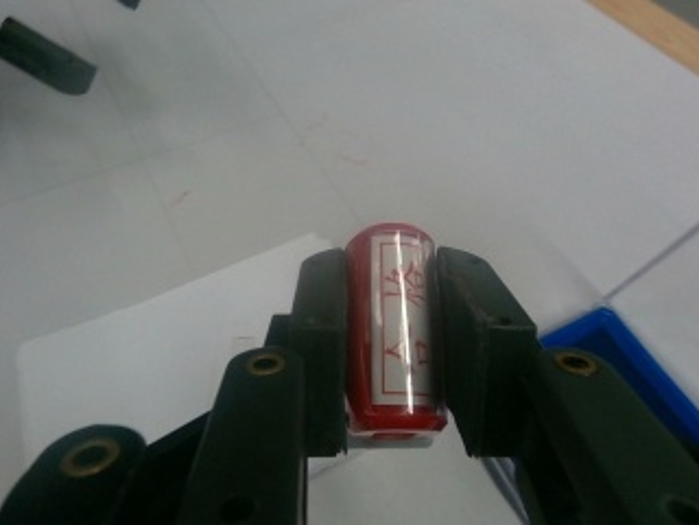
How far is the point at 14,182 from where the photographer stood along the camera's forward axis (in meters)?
0.27

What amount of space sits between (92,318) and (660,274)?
0.29 m

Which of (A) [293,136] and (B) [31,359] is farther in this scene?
(A) [293,136]

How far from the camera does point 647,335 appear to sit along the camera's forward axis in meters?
0.23

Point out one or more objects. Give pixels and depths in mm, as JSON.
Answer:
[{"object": "red stamp", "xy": [400, 329], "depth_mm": 95}]

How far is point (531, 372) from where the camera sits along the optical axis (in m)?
0.07

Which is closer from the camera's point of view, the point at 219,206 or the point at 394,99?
the point at 219,206

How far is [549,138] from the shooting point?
0.31 metres

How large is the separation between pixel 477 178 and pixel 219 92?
0.18 metres

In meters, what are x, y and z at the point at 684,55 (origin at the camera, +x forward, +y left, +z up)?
(0.398, -0.282, 0.174)

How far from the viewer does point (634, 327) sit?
23.4cm

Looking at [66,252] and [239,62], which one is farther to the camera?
[239,62]

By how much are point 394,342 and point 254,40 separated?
324 millimetres

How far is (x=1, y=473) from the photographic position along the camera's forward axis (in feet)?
0.60

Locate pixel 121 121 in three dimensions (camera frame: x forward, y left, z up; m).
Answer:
(0.297, 0.144, 0.089)

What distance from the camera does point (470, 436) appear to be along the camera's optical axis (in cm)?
7.9

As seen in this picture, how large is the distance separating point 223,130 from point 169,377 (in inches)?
6.39

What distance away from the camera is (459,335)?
0.09 meters
